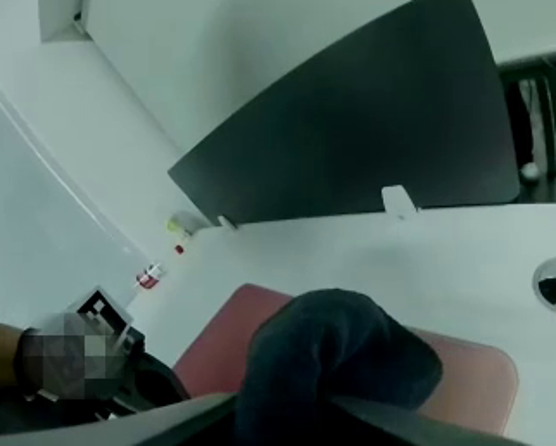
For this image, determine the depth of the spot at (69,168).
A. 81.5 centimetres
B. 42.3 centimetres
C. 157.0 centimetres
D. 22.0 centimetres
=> A
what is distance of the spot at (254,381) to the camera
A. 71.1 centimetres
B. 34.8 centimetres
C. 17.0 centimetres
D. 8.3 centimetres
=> D
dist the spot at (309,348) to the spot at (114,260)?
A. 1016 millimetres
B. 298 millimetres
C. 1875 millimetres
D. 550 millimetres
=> A
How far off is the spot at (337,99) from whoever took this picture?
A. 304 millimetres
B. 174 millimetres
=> A
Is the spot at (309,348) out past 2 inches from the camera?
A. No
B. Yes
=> B
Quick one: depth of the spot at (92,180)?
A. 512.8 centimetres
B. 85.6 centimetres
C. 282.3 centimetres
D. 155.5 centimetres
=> B
